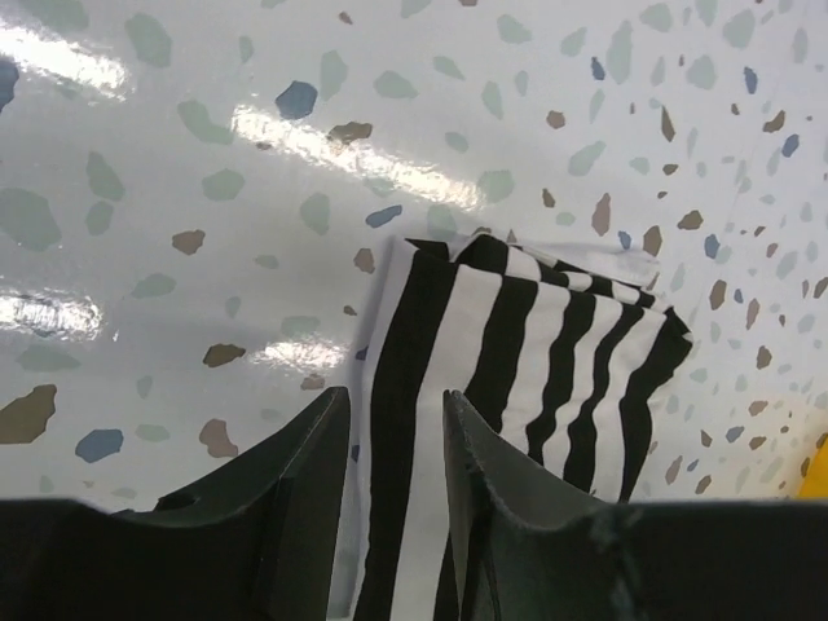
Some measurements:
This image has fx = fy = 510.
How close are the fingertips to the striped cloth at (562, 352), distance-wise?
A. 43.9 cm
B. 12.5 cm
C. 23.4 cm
B
